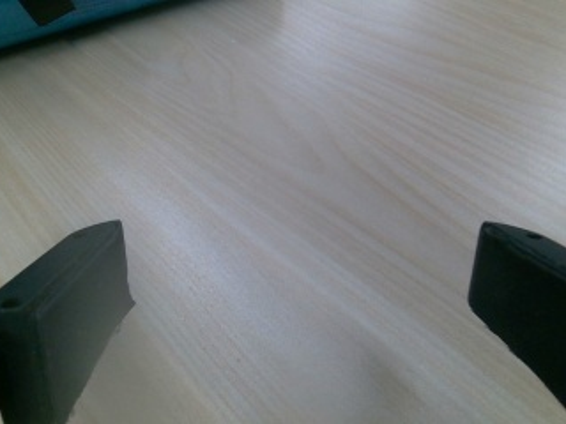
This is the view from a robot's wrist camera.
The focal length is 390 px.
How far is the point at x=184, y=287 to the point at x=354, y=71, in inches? 6.2 inches
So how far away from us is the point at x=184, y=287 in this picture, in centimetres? 14.9 centimetres
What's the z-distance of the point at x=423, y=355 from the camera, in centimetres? 13.9 centimetres
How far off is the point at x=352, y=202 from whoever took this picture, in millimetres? 175 millimetres
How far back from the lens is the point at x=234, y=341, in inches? 5.5 inches
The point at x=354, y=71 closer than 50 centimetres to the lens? yep
